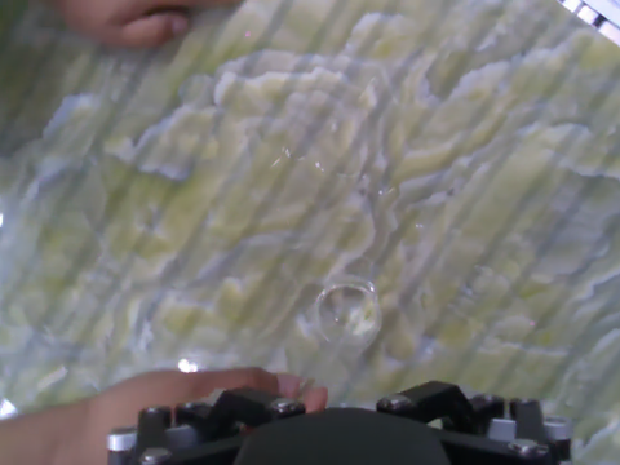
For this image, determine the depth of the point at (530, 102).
508 millimetres

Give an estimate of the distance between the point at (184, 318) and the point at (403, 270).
215 millimetres

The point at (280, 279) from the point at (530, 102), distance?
279 millimetres

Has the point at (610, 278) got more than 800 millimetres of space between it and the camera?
No

